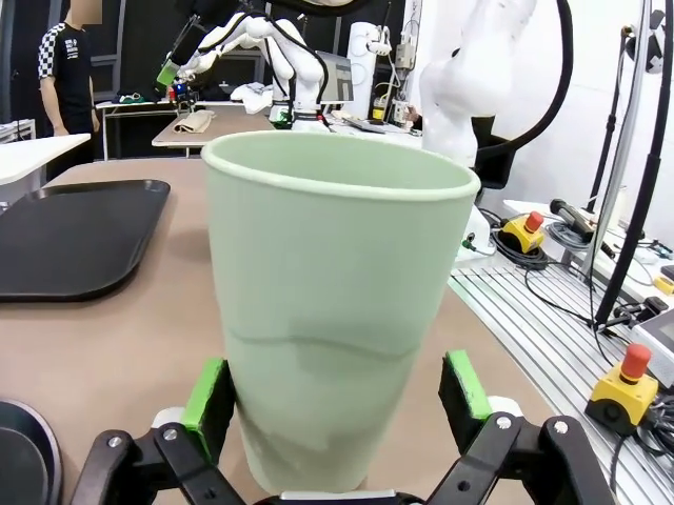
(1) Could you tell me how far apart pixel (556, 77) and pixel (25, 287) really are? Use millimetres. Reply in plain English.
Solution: The real-world distance between pixel (556, 77) and pixel (25, 287) is approximately 3290mm.
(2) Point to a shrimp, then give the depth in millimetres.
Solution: I can't spot any shrimp.
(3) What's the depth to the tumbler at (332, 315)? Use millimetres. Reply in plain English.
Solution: The tumbler at (332, 315) lies at roughly 87mm from the camera.
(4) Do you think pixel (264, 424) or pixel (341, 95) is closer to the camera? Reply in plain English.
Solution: Depth-wise, of pixel (264, 424) and pixel (341, 95), the nearer is pixel (264, 424).
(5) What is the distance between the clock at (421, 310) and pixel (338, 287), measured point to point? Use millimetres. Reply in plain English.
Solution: I don't see a clock.
